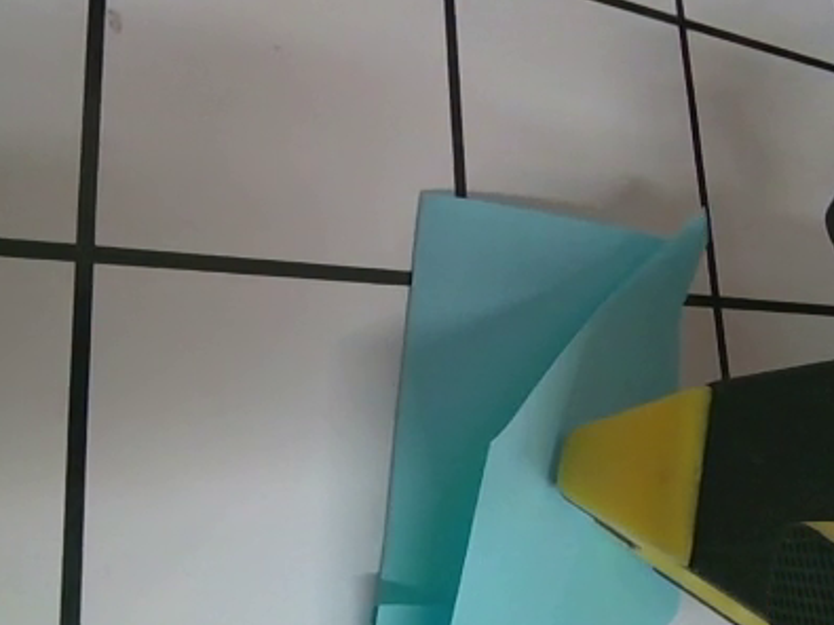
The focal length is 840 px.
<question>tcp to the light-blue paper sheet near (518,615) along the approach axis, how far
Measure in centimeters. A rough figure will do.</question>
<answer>7 cm or so.</answer>
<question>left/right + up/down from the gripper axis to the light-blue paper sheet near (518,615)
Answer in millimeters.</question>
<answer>Go 38 mm right and 97 mm down.</answer>
